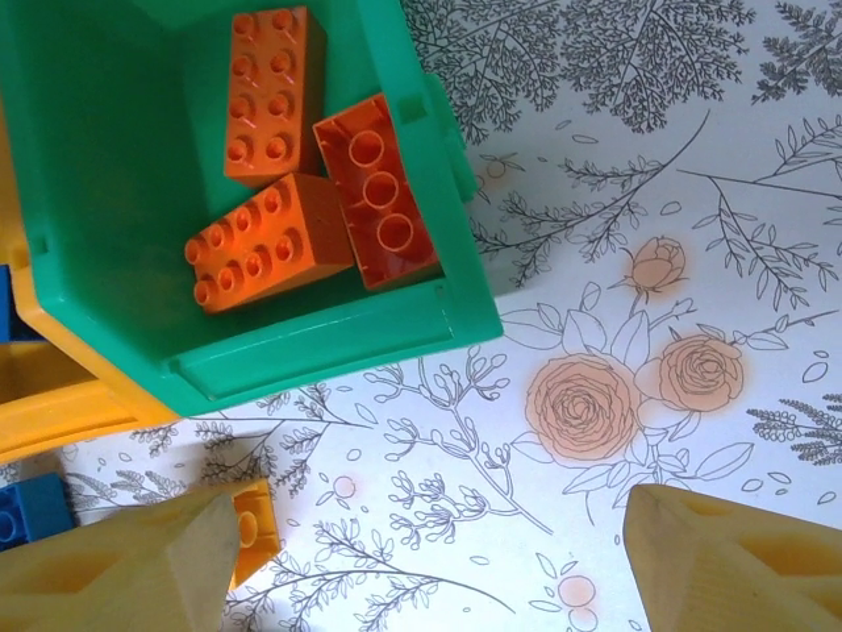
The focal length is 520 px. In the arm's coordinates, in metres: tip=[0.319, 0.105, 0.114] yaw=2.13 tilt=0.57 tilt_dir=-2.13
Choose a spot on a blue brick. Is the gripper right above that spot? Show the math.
Blue brick: pixel (33, 506)
Going straight down, the gripper lands at: (500, 428)
Error right in the image ≈ -0.199 m
Error up in the image ≈ -0.035 m
Image right, in the arm's axes = (cos(yaw), sin(yaw)) = (cos(2.13), sin(2.13)) = (-0.531, 0.848)
Image up, in the arm's axes = (-sin(yaw), cos(yaw)) = (-0.848, -0.531)
Move = error right × image right + error up × image up = -0.199 × (-0.531, 0.848) + (-0.035) × (-0.848, -0.531) = (0.135, -0.150) m
New position = tip + move = (0.319, 0.105) + (0.135, -0.150) = (0.454, -0.045) m
Length of the move = √(0.135² + (-0.150)²) = 0.202 m
Lined up (within 0.02 m)? 0.202 ≥ 0.02, so no
